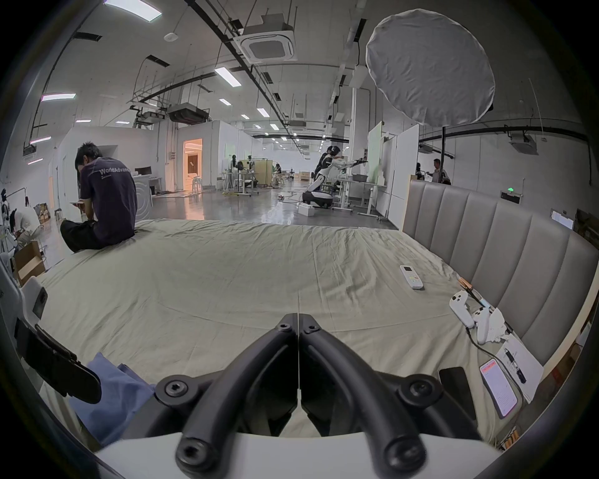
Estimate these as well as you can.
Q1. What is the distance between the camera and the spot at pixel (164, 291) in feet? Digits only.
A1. 1.3

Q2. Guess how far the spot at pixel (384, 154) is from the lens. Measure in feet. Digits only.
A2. 11.7

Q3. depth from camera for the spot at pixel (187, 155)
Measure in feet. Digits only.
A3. 19.8

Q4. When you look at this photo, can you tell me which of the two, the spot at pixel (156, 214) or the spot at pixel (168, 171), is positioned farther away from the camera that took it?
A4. spot at pixel (168, 171)

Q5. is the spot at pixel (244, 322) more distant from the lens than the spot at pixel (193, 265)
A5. No

